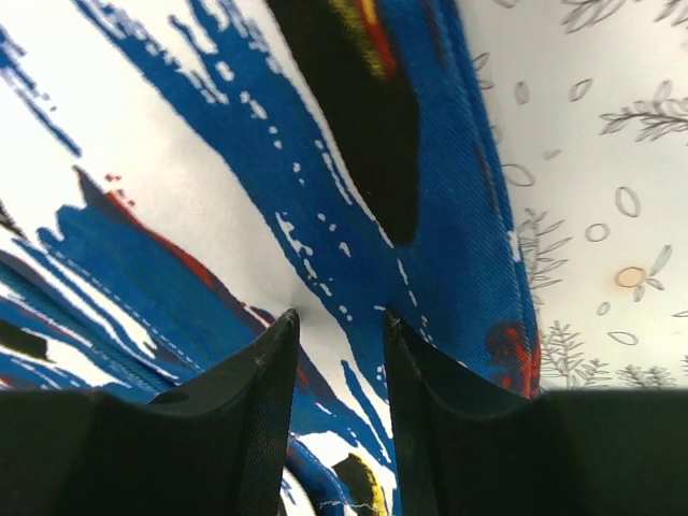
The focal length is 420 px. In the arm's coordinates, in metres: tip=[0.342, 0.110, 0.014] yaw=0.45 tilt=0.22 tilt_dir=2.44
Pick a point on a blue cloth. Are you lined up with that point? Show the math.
Blue cloth: pixel (215, 160)
Spot straight below the gripper: (341, 313)
Gap right in the image ~ -0.034 m
Gap up in the image ~ 0.058 m
Image right, in the arm's axes = (cos(yaw), sin(yaw)) = (cos(0.45), sin(0.45)) = (0.900, 0.435)
Image up, in the arm's axes = (-sin(yaw), cos(yaw)) = (-0.435, 0.900)
Move = gap right * image right + gap up * image up = -0.034 * (0.900, 0.435) + 0.058 * (-0.435, 0.900) = (-0.056, 0.037) m
Target = tip + move = (0.342, 0.110) + (-0.056, 0.037) = (0.286, 0.147) m
Distance to move = sqrt((-0.056)**2 + 0.037**2) = 0.067 m
Lined up (within 0.02 m)? 0.067 >= 0.02, so no
